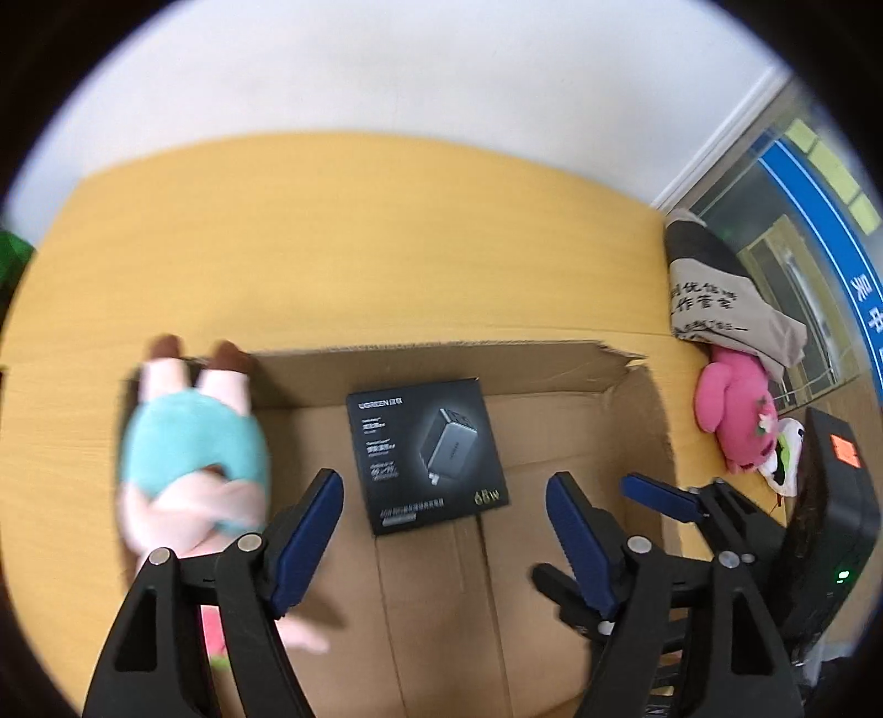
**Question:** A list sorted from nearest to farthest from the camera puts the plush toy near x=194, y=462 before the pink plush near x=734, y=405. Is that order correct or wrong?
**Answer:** Correct

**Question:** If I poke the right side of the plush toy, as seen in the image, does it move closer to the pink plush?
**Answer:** No

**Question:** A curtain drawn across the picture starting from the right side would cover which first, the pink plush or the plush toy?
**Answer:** The pink plush

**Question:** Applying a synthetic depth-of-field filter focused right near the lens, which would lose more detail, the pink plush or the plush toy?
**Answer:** The pink plush

